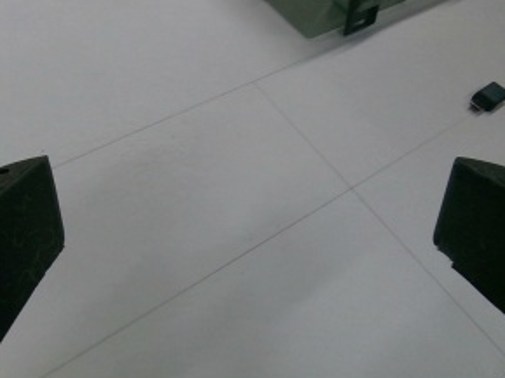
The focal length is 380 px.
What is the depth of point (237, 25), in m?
0.268
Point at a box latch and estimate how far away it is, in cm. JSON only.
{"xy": [357, 13], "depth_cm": 24.9}
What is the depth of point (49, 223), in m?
0.084
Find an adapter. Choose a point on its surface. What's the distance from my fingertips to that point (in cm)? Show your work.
Where the fingertips would meet: at (239, 185), depth ≈ 10.8 cm
Adapter: at (490, 94), depth ≈ 23.7 cm
Forward = object depth − fingertip depth = 23.7 − 10.8 = 12.9 cm
Right of the fingertips ≈ 16.4 cm
Down from the fingertips ≈ -6.3 cm
Total distance = √(forward² + right² + down²) = √(12.9² + 16.4² + (-6.3)²) = 21.8 cm
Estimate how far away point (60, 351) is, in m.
0.156
